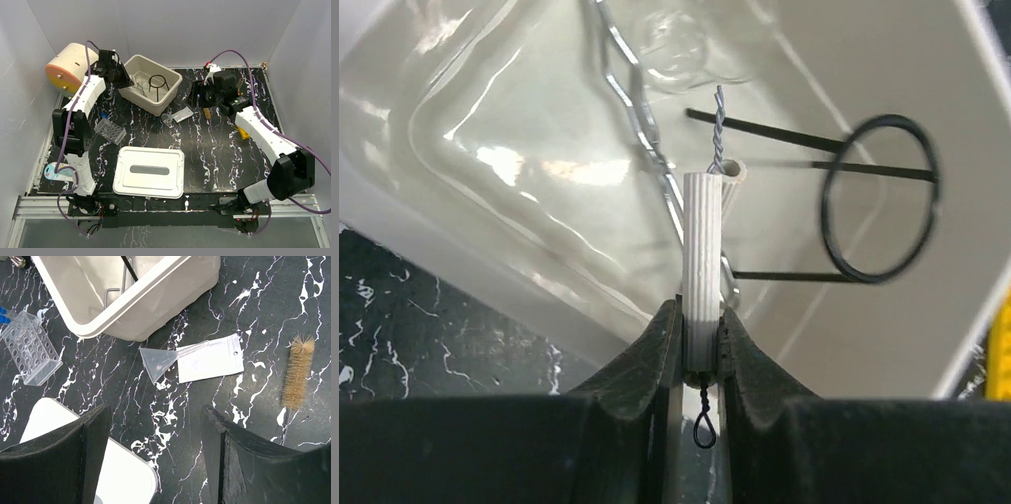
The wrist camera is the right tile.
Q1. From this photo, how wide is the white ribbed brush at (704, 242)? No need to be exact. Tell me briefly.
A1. That'd be about 10 mm.

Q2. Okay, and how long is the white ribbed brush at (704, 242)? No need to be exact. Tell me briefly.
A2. 54 mm or so.

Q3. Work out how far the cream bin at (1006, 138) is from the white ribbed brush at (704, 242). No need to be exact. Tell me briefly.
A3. I'd say 204 mm.

